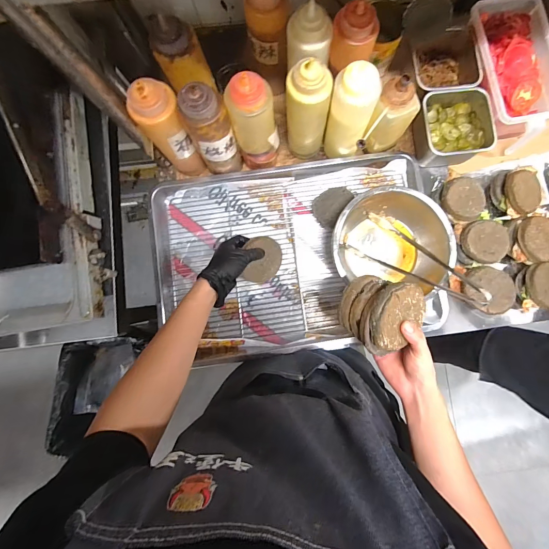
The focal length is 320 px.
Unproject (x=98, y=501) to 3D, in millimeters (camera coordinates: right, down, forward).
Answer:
(-119, 154, 245)

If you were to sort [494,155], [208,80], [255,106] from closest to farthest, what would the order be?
[255,106] → [208,80] → [494,155]

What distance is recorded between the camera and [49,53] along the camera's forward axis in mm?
388

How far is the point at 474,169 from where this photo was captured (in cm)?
70.0

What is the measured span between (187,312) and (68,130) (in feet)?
1.430

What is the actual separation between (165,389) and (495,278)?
2.062ft

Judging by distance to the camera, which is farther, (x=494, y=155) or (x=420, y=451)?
(x=494, y=155)

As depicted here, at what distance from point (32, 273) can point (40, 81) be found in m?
0.336

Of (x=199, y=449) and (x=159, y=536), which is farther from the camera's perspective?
(x=199, y=449)

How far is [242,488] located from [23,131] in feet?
1.877

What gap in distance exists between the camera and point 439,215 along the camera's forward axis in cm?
57.3

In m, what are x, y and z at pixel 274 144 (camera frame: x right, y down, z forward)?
(0.003, -0.257, 0.598)

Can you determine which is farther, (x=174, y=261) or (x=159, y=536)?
(x=174, y=261)

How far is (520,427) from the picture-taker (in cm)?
135.0

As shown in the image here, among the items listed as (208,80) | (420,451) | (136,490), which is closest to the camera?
(136,490)

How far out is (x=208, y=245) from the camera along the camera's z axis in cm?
70.7

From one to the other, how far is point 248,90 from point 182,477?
0.487 m

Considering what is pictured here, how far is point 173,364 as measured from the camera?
46.8cm

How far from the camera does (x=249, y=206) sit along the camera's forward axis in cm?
71.0

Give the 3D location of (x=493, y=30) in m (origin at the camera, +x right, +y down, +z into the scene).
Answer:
(0.451, -0.502, 0.570)

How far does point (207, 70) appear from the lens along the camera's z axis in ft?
1.833

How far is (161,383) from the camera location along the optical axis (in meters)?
0.449

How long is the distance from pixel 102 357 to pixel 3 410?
3.039 feet
